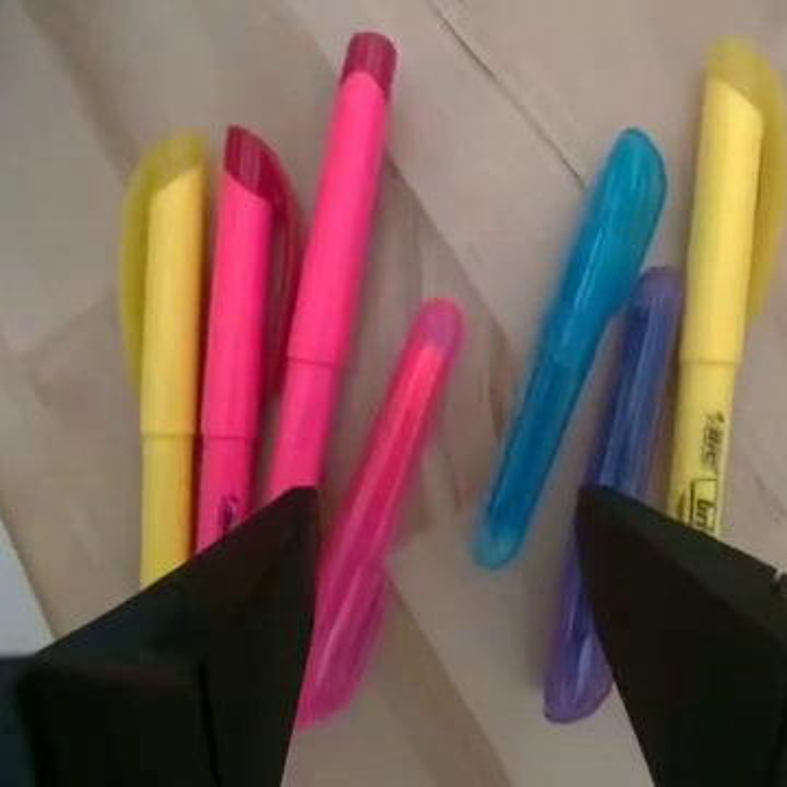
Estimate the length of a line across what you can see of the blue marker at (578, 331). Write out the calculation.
True size ~ 8.8 cm
Endpoints: (492, 566), (648, 141)
Size in the image = sqrt((648 - 492)**2 + (566 - 141)**2) = 453 px
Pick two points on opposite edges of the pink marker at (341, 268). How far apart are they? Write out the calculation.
True size ~ 1.1 cm
Endpoints: (305, 262), (361, 272)
Size in the image = sqrt((361 - 305)**2 + (272 - 262)**2) = 57 px
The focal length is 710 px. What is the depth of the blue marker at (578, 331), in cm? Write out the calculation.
Distance = focal length * true size / size in the image = 710 * 8.8 / 453 = 13.8 cm
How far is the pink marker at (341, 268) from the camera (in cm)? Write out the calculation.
Distance = focal length * true size / size in the image = 710 * 1.1 / 57 = 13.7 cm
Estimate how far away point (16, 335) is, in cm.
15.5
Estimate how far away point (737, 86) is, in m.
0.14
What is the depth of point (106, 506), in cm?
15.2
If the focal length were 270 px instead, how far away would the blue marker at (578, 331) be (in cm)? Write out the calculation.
Distance = focal length * true size / size in the image = 270 * 8.8 / 453 = 5.2 cm
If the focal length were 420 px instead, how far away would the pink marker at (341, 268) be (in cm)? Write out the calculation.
Distance = focal length * true size / size in the image = 420 * 1.1 / 57 = 8.1 cm
